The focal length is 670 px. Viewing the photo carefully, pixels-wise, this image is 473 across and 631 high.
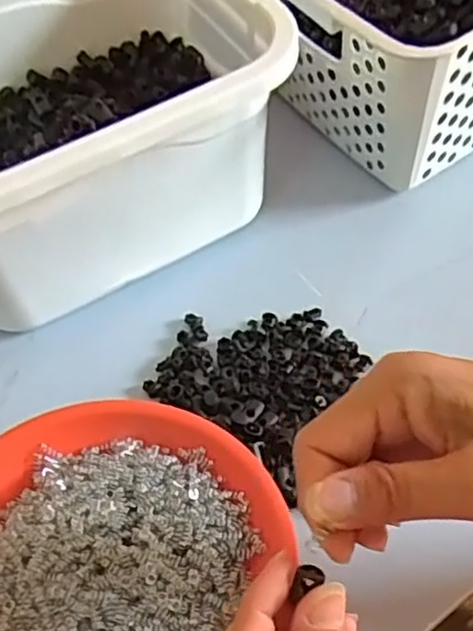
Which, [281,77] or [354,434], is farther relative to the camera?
[281,77]

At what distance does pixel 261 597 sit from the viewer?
22.0cm

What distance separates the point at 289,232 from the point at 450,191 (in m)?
0.11

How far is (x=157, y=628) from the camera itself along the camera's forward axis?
297 millimetres

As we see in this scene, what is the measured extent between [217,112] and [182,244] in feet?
0.34

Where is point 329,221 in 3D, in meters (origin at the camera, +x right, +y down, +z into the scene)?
(0.064, -0.058, 0.489)

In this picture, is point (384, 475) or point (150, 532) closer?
point (384, 475)

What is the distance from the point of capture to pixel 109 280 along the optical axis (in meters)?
0.46

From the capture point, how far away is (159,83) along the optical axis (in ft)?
1.66

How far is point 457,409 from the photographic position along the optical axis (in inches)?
8.98

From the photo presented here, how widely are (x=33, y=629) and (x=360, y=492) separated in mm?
181

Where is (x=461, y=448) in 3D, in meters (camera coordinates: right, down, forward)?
(0.077, 0.046, 0.223)

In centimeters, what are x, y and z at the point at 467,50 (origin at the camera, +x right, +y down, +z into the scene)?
(13.0, -14.1, 42.0)

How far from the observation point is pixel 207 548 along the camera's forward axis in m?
0.33

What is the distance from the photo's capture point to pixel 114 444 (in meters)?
0.38

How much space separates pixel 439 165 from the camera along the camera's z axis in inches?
19.40

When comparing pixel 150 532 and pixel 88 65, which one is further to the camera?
pixel 88 65

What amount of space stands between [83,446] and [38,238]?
11.9cm

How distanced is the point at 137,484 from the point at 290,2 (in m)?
0.30

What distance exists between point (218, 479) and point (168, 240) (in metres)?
0.18

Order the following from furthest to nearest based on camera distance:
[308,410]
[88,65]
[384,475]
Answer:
[88,65] → [308,410] → [384,475]

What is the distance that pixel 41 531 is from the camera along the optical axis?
1.057 feet

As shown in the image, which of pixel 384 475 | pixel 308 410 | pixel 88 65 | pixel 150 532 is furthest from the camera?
pixel 88 65
